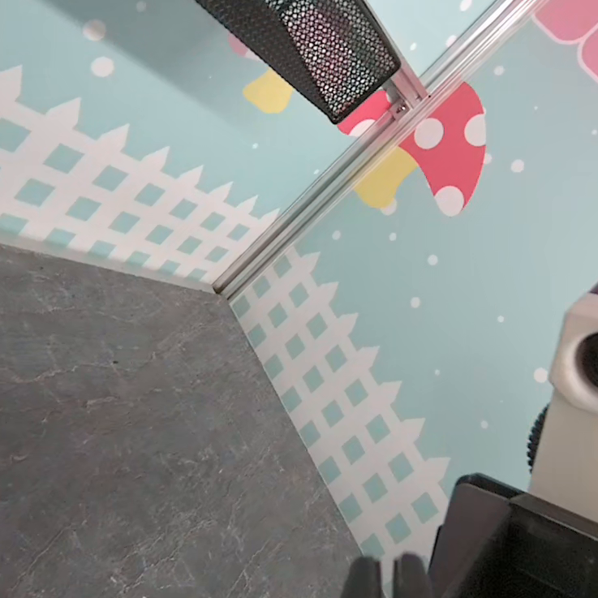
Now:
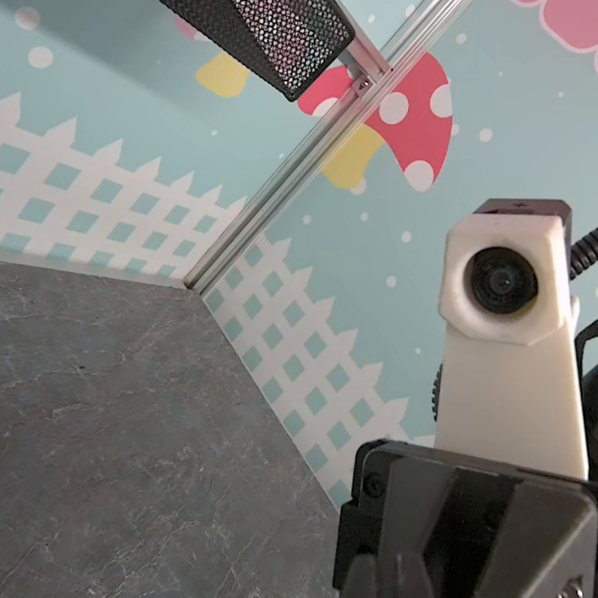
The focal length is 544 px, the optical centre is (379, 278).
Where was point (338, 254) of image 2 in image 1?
[365, 271]
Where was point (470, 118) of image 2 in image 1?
[503, 148]
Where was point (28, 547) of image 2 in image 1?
[58, 530]
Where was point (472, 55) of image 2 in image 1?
[509, 87]
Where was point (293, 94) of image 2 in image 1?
[336, 117]
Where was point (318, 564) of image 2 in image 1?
[326, 575]
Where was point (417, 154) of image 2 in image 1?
[448, 180]
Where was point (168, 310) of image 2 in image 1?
[197, 313]
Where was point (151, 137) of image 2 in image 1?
[195, 146]
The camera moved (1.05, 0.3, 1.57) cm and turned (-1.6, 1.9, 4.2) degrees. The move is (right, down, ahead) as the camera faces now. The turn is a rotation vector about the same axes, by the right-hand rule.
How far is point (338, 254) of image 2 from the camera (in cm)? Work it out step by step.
In image 1: (365, 271)
Lens distortion: small
Without the rotation = (365, 271) rotated by (1.6, -1.9, -4.2) degrees = (346, 257)
Shift in x = 346 − 338 = 8 px, too small to triangulate
Estimated depth ≈ 83.1 cm
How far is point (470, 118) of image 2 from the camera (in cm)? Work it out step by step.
In image 1: (503, 148)
Lens distortion: small, but non-square pixels can throw off triangulation
Estimated depth ≈ 77.6 cm
